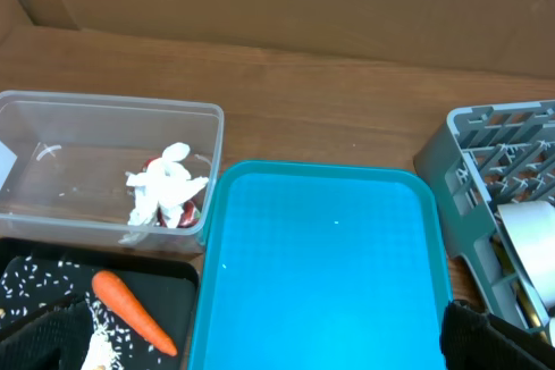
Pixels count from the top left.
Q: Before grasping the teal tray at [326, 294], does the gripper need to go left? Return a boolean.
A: False
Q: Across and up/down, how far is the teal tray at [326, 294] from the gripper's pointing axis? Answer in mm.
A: 72 mm to the right, 250 mm down
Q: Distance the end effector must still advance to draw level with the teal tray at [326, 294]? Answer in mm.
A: Approximately 278 mm
